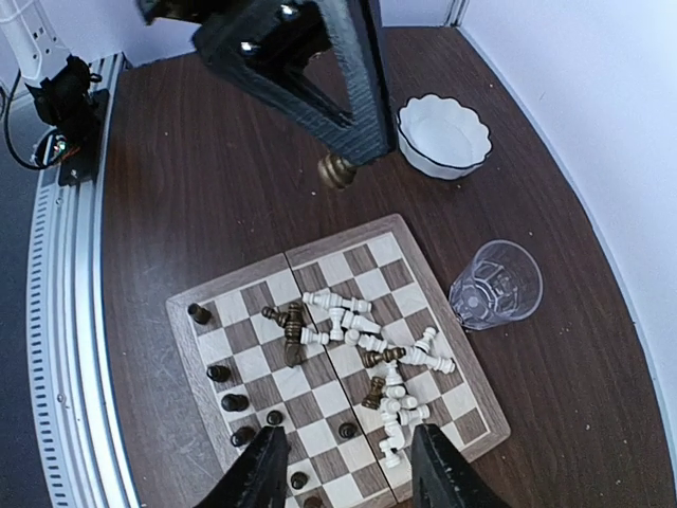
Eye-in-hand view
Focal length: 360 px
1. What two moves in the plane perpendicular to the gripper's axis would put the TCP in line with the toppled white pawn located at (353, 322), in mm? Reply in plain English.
To line the gripper up with the toppled white pawn located at (353, 322) in its own frame, it should move 7 mm to the right and 117 mm down.
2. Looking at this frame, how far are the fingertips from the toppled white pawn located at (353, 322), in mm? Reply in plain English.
The straight-line distance between the gripper tips and the toppled white pawn located at (353, 322) is 258 mm.
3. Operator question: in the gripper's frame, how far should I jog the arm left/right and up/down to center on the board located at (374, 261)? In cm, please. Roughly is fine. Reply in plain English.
To center the board located at (374, 261) on the tool axis, the gripper moves 3 cm to the right and 8 cm down.
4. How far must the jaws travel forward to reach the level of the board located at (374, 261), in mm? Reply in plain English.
The approach depth from the fingertips to the board located at (374, 261) is about 292 mm.
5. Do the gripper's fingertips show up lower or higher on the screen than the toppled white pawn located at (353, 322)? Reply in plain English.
The gripper's fingertips are lower in the picture.
